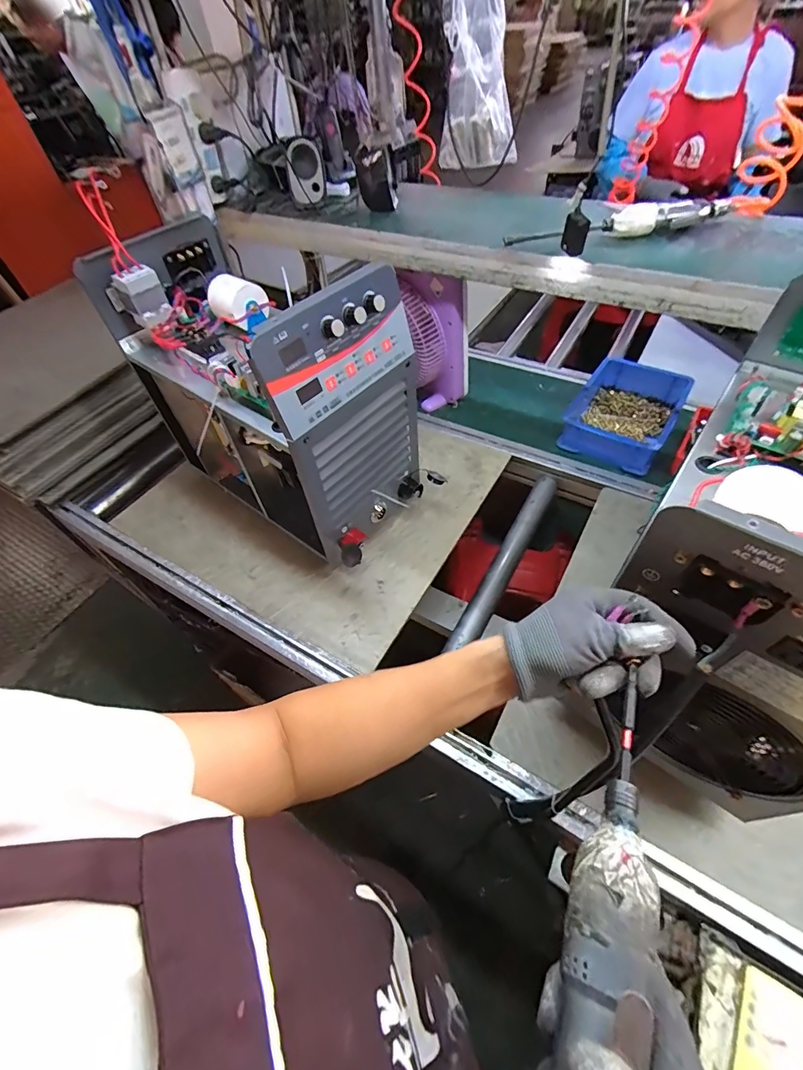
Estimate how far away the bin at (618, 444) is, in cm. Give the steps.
Endpoints: (640, 364), (603, 464)
Actual size: about 25.0 cm
Size in pixels = sqrt((640 - 603)^2 + (464 - 364)^2) = 107 px
Focal length: about 440 px
Distance from the camera = focal length * actual size / size in pixels = 440 * 25.0 / 107 = 102.8 cm
